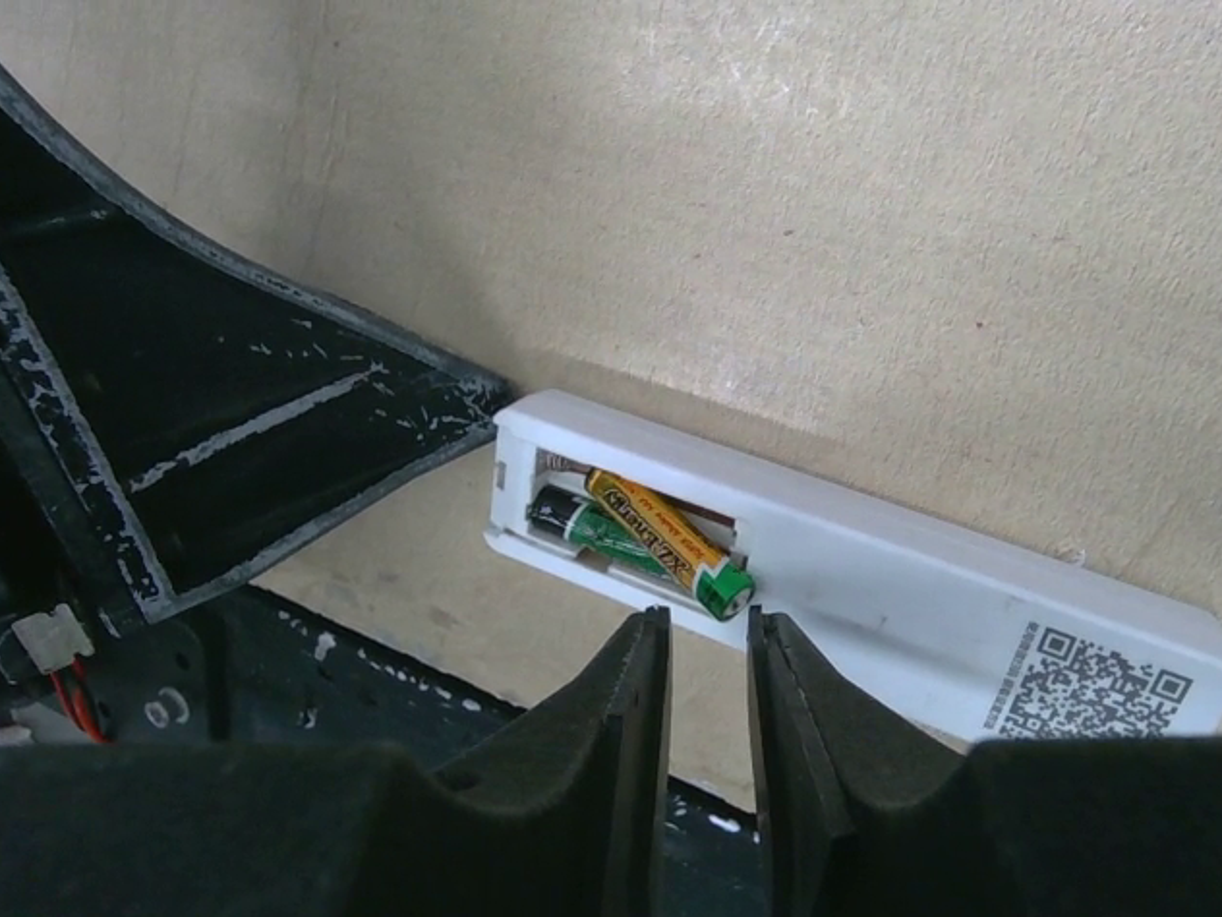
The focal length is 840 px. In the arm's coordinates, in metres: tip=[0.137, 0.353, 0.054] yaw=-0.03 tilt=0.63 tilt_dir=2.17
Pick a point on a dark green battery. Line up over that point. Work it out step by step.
Dark green battery: pixel (565, 513)
Going straight down, the gripper lands at: (741, 590)
Error right in the image ≈ -0.044 m
Error up in the image ≈ 0.007 m
Image right, in the arm's axes = (cos(yaw), sin(yaw)) = (cos(-0.03), sin(-0.03)) = (1.000, -0.030)
Image up, in the arm's axes = (-sin(yaw), cos(yaw)) = (0.030, 1.000)
Move = error right · image right + error up · image up = -0.044 · (1.000, -0.030) + 0.007 · (0.030, 1.000) = (-0.044, 0.008) m
New position = tip + move = (0.137, 0.353) + (-0.044, 0.008) = (0.093, 0.361) m
Distance to move = √((-0.044)² + 0.008²) = 0.045 m
Already lined up (within 0.02 m)? 0.045 ≥ 0.02, so no
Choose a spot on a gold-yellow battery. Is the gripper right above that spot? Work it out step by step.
Gold-yellow battery: pixel (697, 562)
Going straight down, the gripper lands at: (741, 590)
Error right in the image ≈ -0.010 m
Error up in the image ≈ 0.004 m
Image right, in the arm's axes = (cos(yaw), sin(yaw)) = (cos(-0.03), sin(-0.03)) = (1.000, -0.030)
Image up, in the arm's axes = (-sin(yaw), cos(yaw)) = (0.030, 1.000)
Move = error right · image right + error up · image up = -0.010 · (1.000, -0.030) + 0.004 · (0.030, 1.000) = (-0.010, 0.004) m
New position = tip + move = (0.137, 0.353) + (-0.010, 0.004) = (0.127, 0.357) m
Distance to move = √((-0.010)² + 0.004²) = 0.011 m
Lined up (within 0.02 m)? 0.011 < 0.02, so yes
